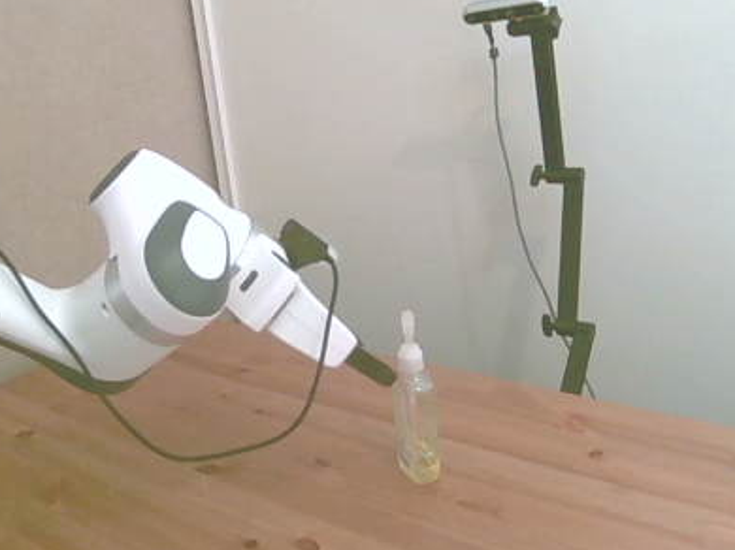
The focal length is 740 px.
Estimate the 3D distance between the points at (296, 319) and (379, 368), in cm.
14.6
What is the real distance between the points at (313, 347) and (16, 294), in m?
0.255
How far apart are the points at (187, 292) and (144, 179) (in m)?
0.118
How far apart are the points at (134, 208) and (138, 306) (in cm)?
8.5
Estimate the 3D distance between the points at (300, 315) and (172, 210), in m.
0.147
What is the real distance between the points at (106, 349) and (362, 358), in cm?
26.2
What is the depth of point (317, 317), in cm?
65.3
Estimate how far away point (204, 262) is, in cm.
58.5
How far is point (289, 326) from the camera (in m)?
0.652
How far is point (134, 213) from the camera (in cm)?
60.9
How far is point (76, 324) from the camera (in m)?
0.613
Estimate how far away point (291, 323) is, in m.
0.652
